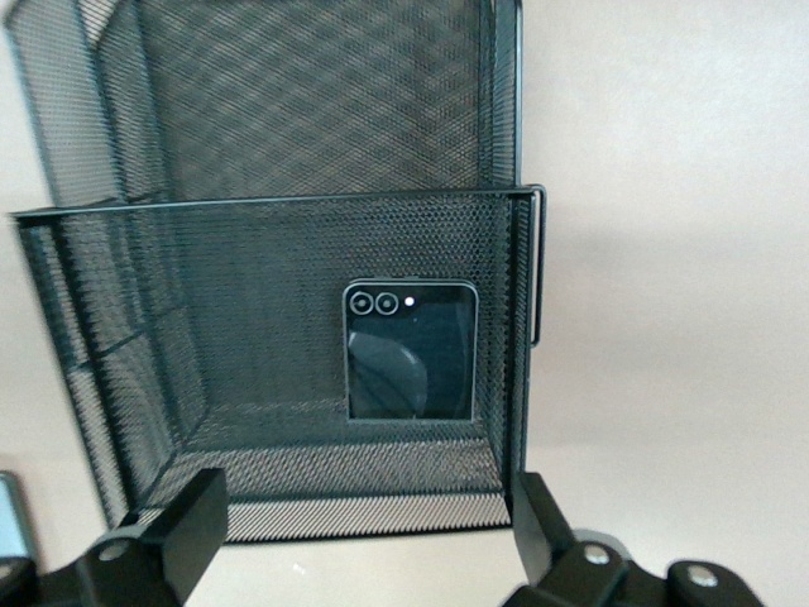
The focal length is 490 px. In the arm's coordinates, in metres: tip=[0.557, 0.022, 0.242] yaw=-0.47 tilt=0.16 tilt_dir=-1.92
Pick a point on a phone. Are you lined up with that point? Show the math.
Phone: at (411, 329)
Where the gripper would land: (381, 359)
Error right in the picture ≈ 0.017 m
Error up in the picture ≈ 0.018 m
Picture right, in the arm's axes = (cos(yaw), sin(yaw)) = (cos(-0.47), sin(-0.47)) = (0.892, -0.453)
Picture up, in the arm's axes = (-sin(yaw), cos(yaw)) = (0.453, 0.892)
Move = error right × picture right + error up × picture up = 0.017 × (0.892, -0.453) + 0.018 × (0.453, 0.892) = (0.023, 0.008) m
Target = tip + move = (0.557, 0.022) + (0.023, 0.008) = (0.580, 0.030) m
Length of the move = √(0.023² + 0.008²) = 0.024 m
Lined up (within 0.02 m)? 0.024 ≥ 0.02, so no
